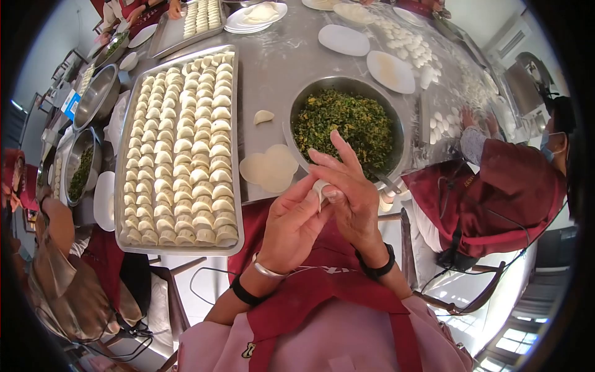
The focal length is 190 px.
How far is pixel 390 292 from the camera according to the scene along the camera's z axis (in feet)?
0.720

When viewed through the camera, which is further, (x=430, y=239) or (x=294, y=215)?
(x=430, y=239)

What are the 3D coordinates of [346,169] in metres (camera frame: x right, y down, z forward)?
(0.067, -0.012, 0.230)

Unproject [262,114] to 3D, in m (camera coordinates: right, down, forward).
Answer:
(-0.071, -0.154, 0.436)

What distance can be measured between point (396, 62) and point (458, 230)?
0.596 metres

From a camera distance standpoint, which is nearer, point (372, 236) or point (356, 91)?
point (372, 236)

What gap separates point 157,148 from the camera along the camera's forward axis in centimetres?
41.0

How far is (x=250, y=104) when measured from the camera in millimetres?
490

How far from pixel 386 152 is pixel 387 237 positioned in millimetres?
906

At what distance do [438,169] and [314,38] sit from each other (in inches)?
26.30

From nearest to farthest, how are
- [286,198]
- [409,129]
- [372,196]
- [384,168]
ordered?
[372,196] → [286,198] → [384,168] → [409,129]

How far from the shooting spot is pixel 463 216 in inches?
14.42

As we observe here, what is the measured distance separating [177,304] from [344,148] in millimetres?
808

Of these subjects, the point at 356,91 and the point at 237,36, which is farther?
the point at 237,36

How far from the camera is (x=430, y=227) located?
0.508 meters

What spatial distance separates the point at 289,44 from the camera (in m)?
0.525

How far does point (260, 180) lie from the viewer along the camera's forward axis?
0.430m

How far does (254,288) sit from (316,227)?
0.415ft

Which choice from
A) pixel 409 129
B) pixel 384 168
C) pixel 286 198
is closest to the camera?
pixel 286 198

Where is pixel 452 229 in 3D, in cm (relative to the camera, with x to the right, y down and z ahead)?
(49.9, 15.9, 42.2)

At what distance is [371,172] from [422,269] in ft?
1.553

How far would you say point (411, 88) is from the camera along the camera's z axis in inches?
19.54

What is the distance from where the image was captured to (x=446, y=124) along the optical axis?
0.499 m
